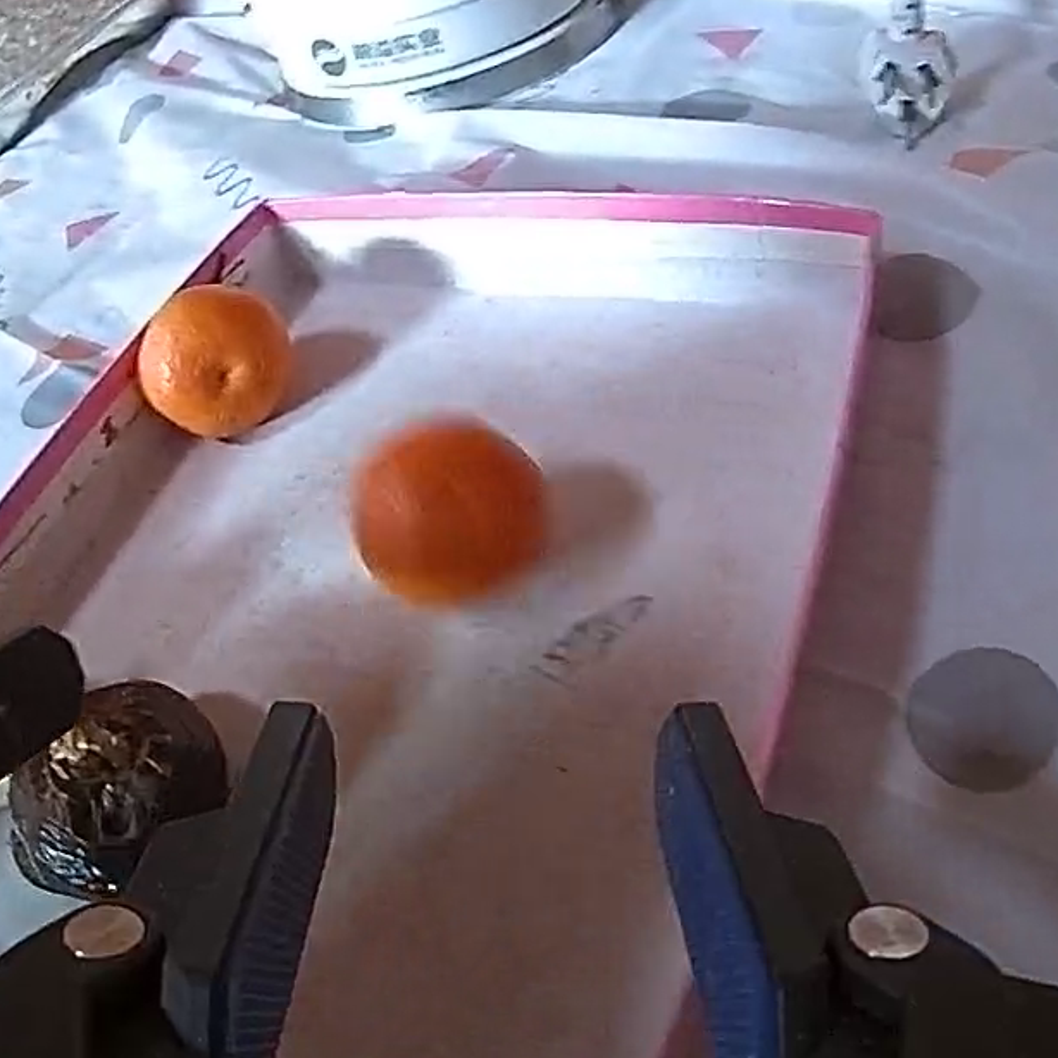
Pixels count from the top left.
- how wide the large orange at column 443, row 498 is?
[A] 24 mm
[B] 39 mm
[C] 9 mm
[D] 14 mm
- [B]
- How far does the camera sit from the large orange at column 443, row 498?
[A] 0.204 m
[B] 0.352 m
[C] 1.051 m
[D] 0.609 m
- [A]
